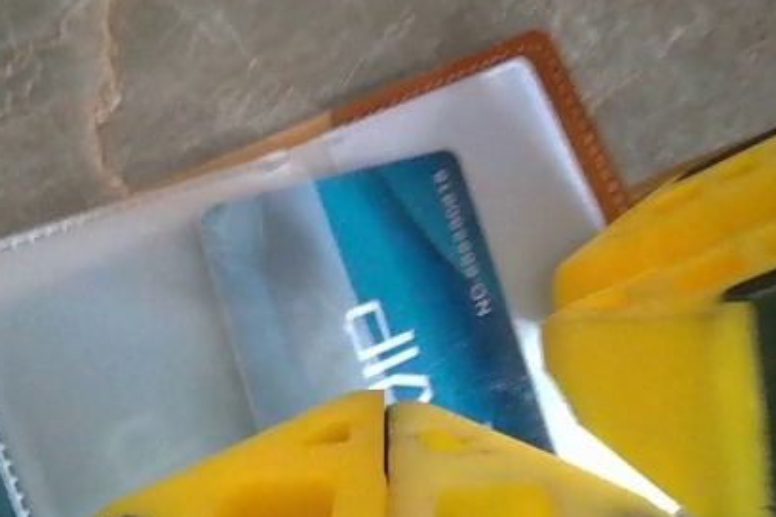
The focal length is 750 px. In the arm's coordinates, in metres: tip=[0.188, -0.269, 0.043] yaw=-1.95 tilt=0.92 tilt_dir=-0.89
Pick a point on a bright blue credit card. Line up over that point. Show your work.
Bright blue credit card: at (354, 276)
Spot straight below the gripper: (291, 433)
Gap right in the picture ≈ 0.005 m
Gap up in the picture ≈ 0.025 m
Picture right, in the arm's axes = (cos(yaw), sin(yaw)) = (cos(-1.95), sin(-1.95)) = (-0.370, -0.929)
Picture up, in the arm's axes = (-sin(yaw), cos(yaw)) = (0.929, -0.370)
Move = gap right × picture right + gap up × picture up = 0.005 × (-0.370, -0.929) + 0.025 × (0.929, -0.370) = (0.021, -0.014) m
Goal = tip + move = (0.188, -0.269) + (0.021, -0.014) = (0.209, -0.283) m
Length of the move = √(0.021² + (-0.014)²) = 0.025 m
Lined up already (within 0.02 m)? 0.025 ≥ 0.02, so no
